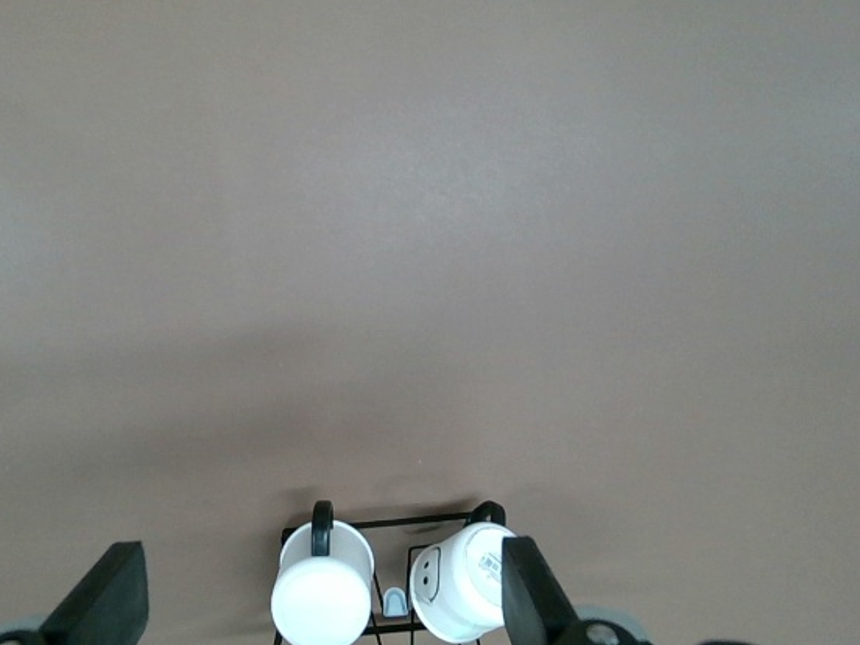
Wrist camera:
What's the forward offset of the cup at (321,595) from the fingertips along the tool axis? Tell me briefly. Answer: The cup at (321,595): 13.3 in.
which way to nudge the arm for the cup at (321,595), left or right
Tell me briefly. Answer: left
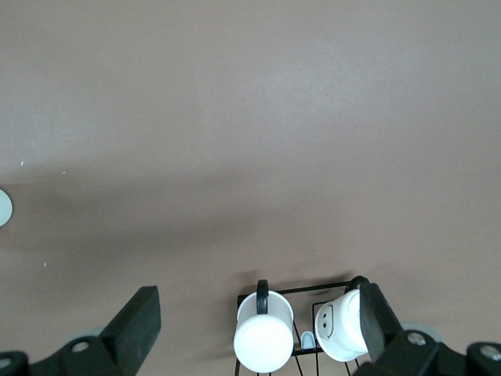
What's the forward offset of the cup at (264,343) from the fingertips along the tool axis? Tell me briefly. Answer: The cup at (264,343): 12.0 in.
